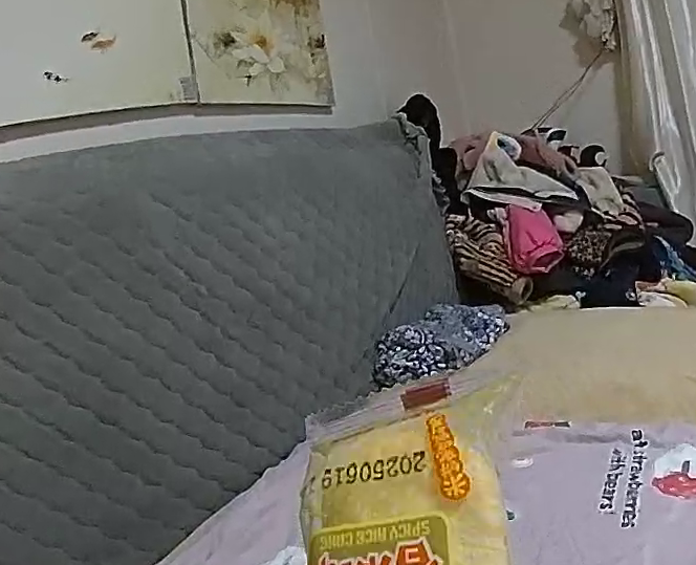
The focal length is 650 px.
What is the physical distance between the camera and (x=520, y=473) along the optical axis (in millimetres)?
834

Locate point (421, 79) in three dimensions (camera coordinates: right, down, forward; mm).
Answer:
(275, -829, 2500)

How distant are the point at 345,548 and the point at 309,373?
1.148m

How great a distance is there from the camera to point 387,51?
2.256 m

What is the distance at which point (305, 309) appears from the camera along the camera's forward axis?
128.1 cm

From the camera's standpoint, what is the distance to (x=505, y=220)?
6.273ft

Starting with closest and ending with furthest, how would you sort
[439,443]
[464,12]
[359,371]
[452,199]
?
[439,443] → [359,371] → [452,199] → [464,12]

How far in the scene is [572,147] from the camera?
252.3 centimetres

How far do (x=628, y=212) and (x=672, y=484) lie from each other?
1.506m

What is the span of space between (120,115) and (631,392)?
1.130m

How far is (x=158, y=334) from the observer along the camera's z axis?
0.976 meters

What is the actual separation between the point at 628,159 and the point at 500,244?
1018 mm

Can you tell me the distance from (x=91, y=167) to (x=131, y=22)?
17.27 inches

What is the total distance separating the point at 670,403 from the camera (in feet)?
3.236

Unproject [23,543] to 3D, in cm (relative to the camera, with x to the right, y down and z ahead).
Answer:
(-42.2, 30.3, 69.4)

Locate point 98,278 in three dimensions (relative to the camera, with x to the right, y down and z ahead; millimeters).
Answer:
(-372, -20, 914)

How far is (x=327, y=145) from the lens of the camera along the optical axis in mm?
1642

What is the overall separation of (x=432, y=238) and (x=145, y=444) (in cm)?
114.6

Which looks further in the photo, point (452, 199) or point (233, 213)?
point (452, 199)

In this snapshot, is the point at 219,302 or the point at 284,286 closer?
the point at 219,302

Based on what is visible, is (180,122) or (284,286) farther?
(180,122)

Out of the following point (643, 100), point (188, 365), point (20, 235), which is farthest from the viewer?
point (643, 100)

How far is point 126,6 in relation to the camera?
124.3cm
